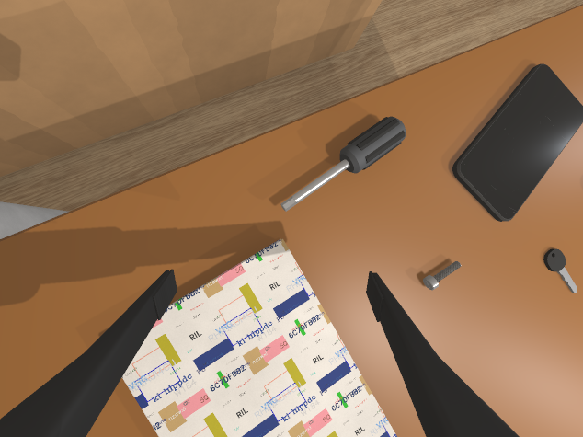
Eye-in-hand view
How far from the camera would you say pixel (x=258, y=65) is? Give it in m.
approx. 0.767 meters
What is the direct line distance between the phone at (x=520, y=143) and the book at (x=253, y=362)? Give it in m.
approx. 0.299 meters
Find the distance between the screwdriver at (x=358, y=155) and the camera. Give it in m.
approx. 0.206 meters
